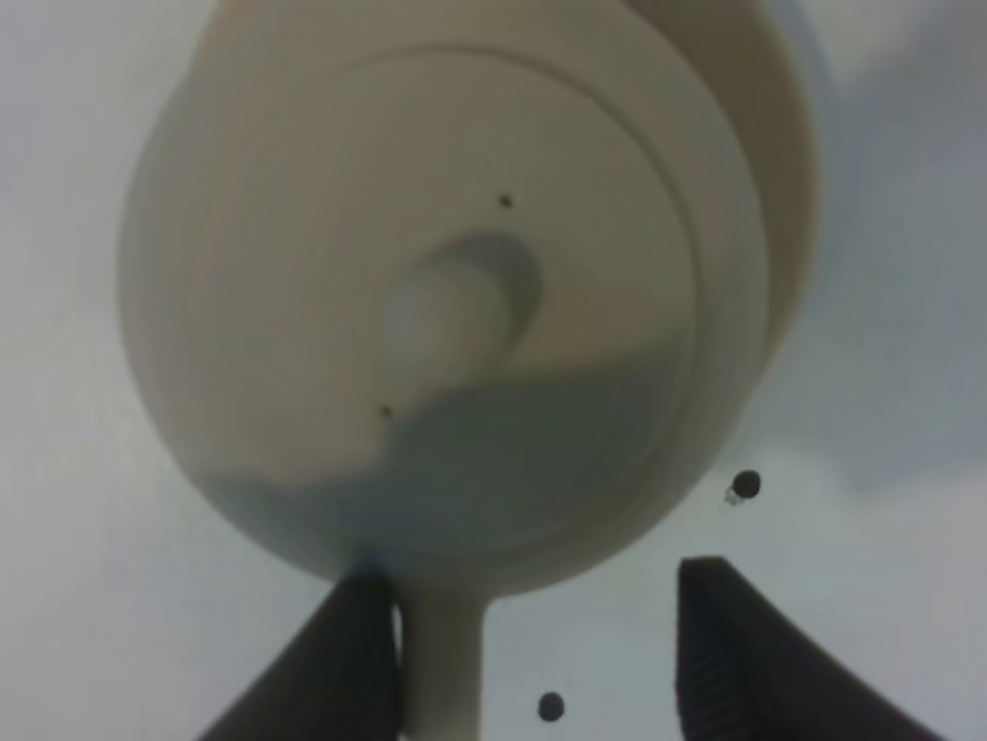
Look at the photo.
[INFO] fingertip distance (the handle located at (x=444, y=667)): 12 millimetres
